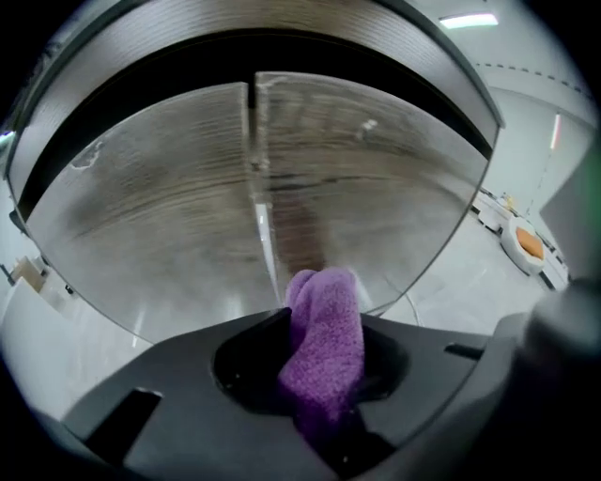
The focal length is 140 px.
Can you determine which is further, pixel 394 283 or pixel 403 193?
pixel 394 283

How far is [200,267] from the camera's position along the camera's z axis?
11.2 centimetres

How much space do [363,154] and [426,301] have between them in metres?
0.897

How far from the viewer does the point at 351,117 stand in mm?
70

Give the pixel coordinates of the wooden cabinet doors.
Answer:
(159, 187)

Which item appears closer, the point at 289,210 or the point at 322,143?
the point at 322,143

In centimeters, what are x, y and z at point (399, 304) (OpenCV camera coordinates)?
(47.8, 32.5, 60.2)

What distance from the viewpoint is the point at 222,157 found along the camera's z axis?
68 mm

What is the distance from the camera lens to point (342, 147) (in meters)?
0.082

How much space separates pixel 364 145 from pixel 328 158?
2.9cm

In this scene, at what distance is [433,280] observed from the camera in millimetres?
695

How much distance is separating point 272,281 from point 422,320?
0.795 metres

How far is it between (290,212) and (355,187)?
0.054m

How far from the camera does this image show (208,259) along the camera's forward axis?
0.110m

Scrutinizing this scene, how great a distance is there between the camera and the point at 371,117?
2.80 inches

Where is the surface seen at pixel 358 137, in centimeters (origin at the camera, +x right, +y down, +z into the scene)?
(3.6, -6.8, 7.9)

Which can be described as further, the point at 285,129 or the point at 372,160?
the point at 372,160

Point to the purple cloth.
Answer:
(325, 349)

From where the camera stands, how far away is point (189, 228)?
8.7 centimetres
